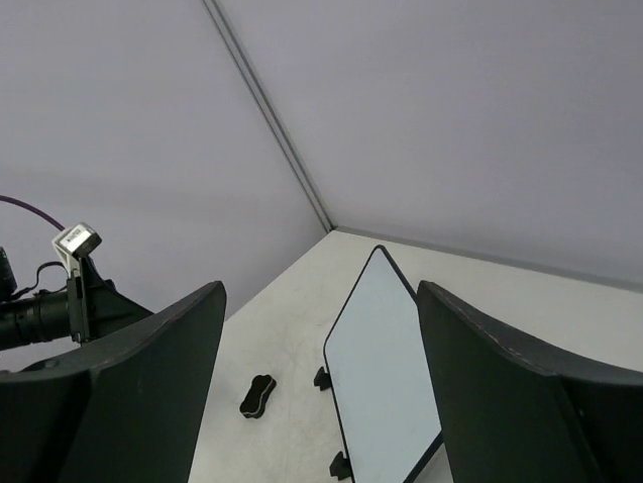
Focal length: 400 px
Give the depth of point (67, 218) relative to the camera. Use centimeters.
It's 75.6 centimeters away.
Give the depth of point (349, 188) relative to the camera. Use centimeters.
It's 90.5 centimeters away.
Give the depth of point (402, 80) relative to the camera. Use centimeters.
It's 60.0 centimeters away.
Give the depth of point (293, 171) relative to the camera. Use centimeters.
It's 102.0 centimeters away.
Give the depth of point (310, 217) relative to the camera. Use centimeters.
It's 107.1 centimeters away.
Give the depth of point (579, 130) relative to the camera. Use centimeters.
It's 45.4 centimeters away.
